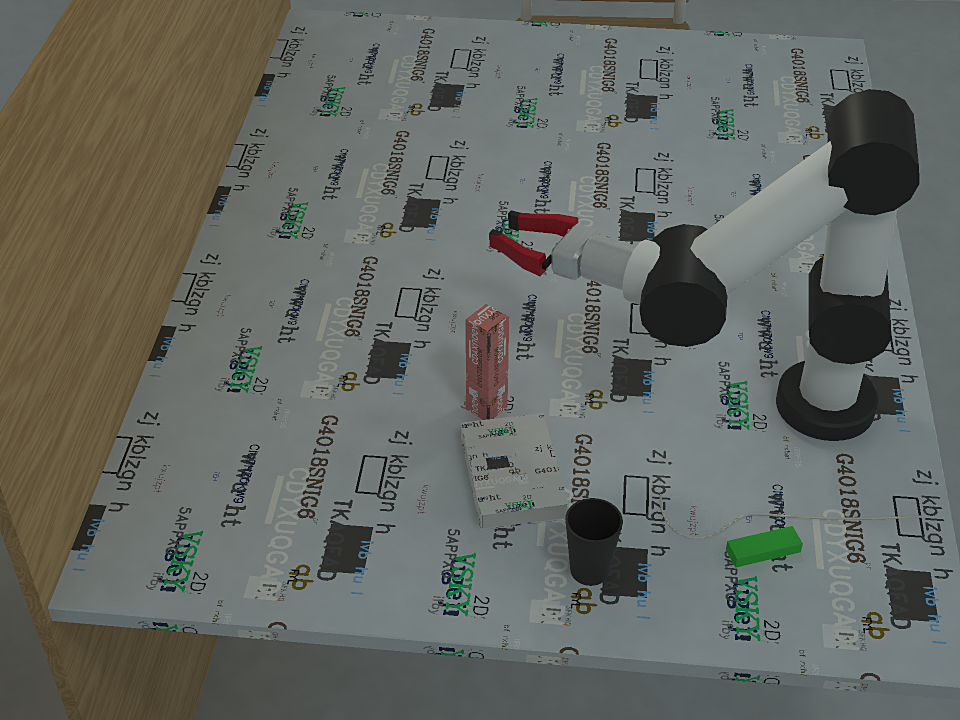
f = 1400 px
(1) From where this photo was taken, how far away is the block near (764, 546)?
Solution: roughly 1.85 meters
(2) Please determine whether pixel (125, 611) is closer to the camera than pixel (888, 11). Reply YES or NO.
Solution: YES
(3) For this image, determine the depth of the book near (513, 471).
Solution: roughly 1.93 meters
